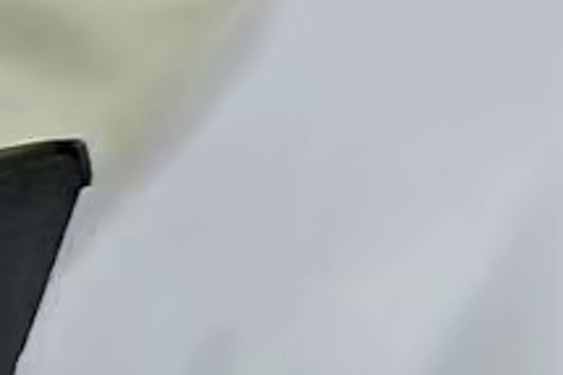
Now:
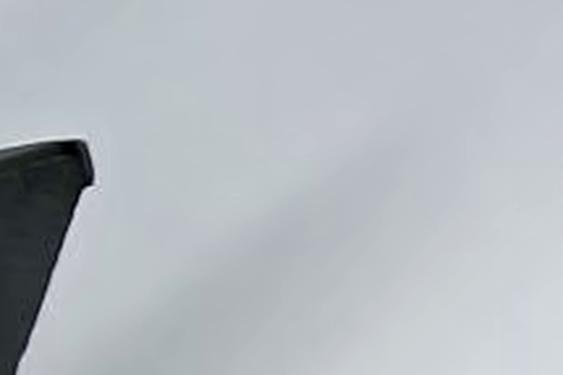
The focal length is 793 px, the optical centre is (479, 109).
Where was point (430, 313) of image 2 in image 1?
out of view
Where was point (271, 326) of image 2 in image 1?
out of view
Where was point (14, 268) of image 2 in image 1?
on the gripper
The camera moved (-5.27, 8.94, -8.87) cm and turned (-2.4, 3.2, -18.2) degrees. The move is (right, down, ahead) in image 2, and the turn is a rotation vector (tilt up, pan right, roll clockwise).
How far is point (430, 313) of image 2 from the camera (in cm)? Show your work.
Match in image 1: out of view, so can't triangulate
Estimated depth ≈ 17.2 cm
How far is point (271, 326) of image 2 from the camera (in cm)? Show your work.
Match in image 1: out of view, so can't triangulate
Estimated depth ≈ 15.8 cm
